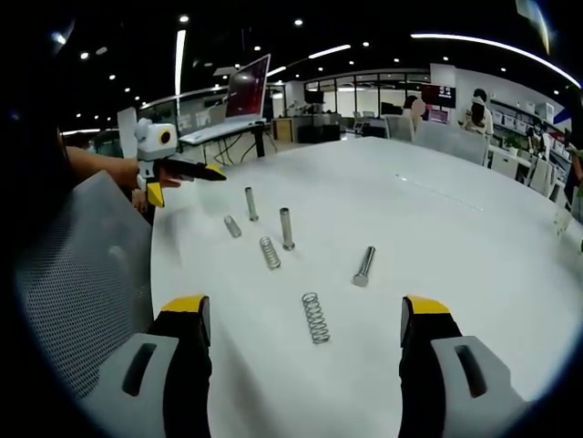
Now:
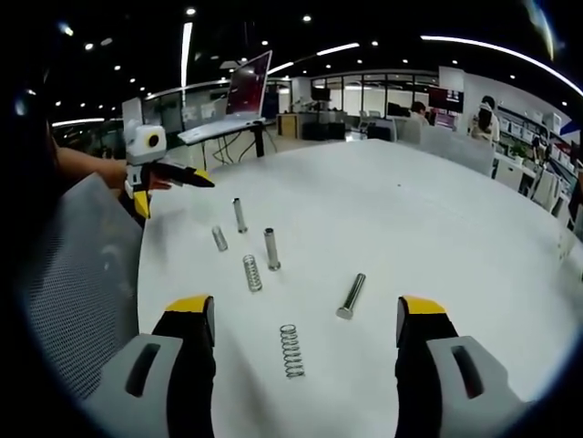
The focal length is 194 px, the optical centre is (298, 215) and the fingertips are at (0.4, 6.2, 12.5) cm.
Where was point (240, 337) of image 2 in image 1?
[261, 314]
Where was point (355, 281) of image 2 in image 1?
[366, 253]
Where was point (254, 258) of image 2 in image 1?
[270, 240]
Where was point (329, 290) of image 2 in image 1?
[342, 263]
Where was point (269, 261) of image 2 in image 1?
[284, 241]
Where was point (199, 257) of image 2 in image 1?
[213, 245]
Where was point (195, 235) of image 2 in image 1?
[206, 226]
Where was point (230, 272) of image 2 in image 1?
[246, 255]
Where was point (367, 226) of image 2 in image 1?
[371, 210]
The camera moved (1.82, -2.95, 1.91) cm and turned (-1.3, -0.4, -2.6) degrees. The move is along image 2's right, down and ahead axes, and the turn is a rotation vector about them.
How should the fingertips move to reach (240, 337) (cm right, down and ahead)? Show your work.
Match in image 1: (261, 314)
Lens distortion: too large to triangulate
Depth by eye ≈ 15.6 cm
Right of the camera ≈ -5.7 cm
Down from the camera ≈ 11.9 cm
Offset = (right, down, depth) - fingertips = (-5.7, 11.9, 15.6) - (0.4, 6.2, 12.5) = (-6.1, 5.7, 3.1) cm
Is that point where the fingertips would close? no
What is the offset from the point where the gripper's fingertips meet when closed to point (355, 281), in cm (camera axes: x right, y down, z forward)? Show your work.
Match in image 1: (366, 253)
Lens distortion: too large to triangulate
Depth by eye ≈ 20.5 cm
Right of the camera ≈ 6.5 cm
Down from the camera ≈ 7.6 cm
Offset = (right, down, depth) - fingertips = (6.5, 7.6, 20.5) - (0.4, 6.2, 12.5) = (6.1, 1.4, 8.0) cm
Is that point where the fingertips would close? no
